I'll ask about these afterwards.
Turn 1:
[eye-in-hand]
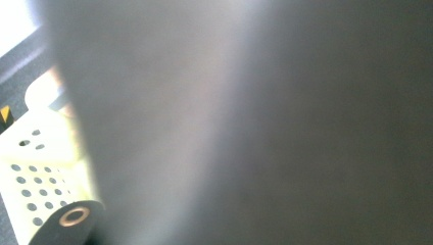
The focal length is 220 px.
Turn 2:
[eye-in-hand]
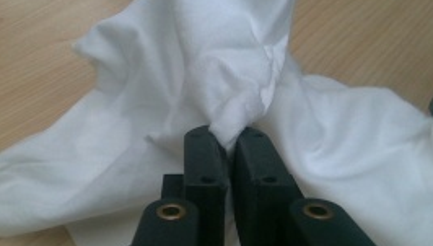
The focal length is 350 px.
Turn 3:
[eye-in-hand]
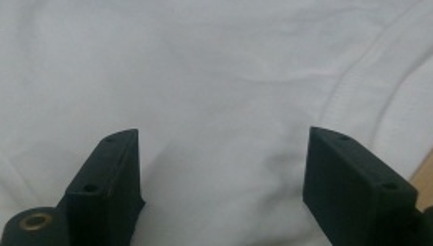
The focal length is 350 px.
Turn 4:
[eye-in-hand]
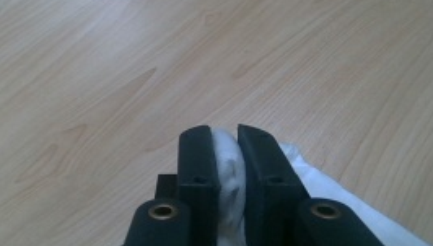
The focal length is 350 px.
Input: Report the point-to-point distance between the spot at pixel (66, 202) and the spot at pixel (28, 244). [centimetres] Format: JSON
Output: {"estimate_cm": 3.3}
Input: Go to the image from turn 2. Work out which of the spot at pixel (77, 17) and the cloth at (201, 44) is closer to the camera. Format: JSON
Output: {"estimate": "cloth at (201, 44)"}
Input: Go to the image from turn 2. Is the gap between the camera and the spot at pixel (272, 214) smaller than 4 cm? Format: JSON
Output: {"estimate": false}
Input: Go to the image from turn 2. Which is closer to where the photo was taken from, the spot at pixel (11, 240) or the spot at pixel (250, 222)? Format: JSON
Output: {"estimate": "spot at pixel (250, 222)"}
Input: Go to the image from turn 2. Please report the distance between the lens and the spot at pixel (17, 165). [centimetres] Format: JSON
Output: {"estimate_cm": 16.7}
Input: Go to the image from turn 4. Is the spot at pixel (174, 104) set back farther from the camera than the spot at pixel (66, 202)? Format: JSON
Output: {"estimate": true}
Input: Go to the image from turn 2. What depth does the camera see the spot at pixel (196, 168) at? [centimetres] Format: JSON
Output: {"estimate_cm": 7.9}
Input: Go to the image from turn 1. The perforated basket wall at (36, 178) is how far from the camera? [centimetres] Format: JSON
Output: {"estimate_cm": 21.8}
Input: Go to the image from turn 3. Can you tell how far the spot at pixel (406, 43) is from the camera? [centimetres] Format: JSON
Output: {"estimate_cm": 15.1}
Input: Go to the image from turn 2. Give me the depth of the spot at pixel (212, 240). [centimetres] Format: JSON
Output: {"estimate_cm": 7.4}
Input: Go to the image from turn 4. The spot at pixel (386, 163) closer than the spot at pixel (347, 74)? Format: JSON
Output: {"estimate": true}
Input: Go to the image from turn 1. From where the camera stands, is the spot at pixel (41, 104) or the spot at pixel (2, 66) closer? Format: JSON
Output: {"estimate": "spot at pixel (41, 104)"}
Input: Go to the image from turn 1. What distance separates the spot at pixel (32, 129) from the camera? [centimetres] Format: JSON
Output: {"estimate_cm": 21.1}
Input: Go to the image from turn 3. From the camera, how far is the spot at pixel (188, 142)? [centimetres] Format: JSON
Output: {"estimate_cm": 12.9}
